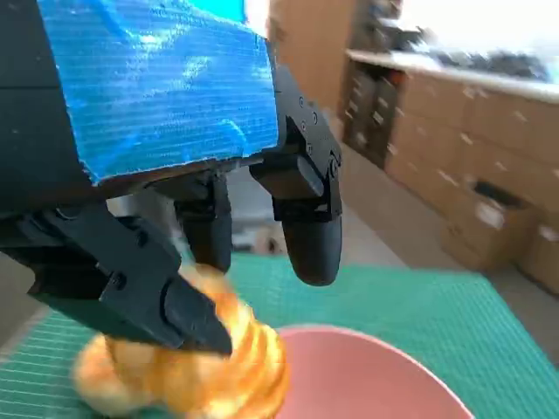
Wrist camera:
1. If I'm looking through this camera, how far away is pixel [432, 246]?
approximately 1.99 m
2. Tell me the distance from the viewpoint to pixel [400, 213].
approximately 2.34 m
3. What's the depth to pixel [334, 55]?
approximately 3.50 m
4. I'm trying to figure out how much farther back pixel [426, 150] is than pixel [63, 366]. Any idea?
approximately 2.00 m
5. Where along the depth axis is pixel [491, 27], counting from the camera?
approximately 2.15 m
6. Let me know the depth of pixel [418, 195].
approximately 2.44 m
7. Quick check: how far is pixel [426, 150] from pixel [334, 55]?
approximately 1.73 m
